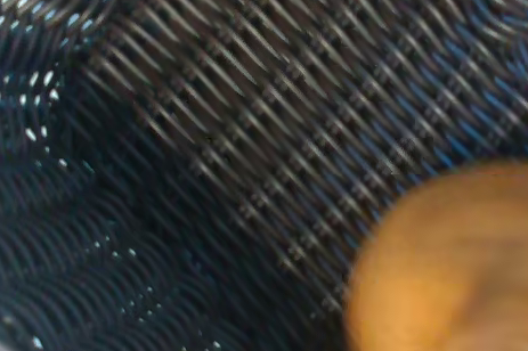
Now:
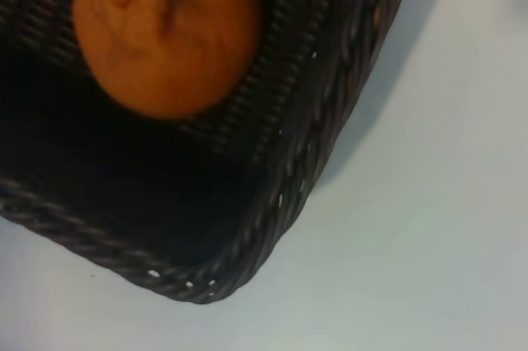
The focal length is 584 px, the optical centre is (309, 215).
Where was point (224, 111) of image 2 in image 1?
out of view
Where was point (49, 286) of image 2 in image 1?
out of view
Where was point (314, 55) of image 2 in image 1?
out of view
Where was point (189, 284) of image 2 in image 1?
out of view
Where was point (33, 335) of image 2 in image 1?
out of view
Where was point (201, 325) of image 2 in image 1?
out of view
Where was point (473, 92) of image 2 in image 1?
out of view
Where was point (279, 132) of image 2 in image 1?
out of view
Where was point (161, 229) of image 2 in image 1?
out of view
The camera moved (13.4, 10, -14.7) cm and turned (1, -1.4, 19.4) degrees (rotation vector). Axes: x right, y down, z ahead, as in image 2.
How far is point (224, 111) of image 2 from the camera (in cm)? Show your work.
In image 1: out of view, so can't triangulate
Depth ~ 28.2 cm
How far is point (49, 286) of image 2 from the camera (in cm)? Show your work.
In image 1: out of view, so can't triangulate
Depth ~ 29.7 cm
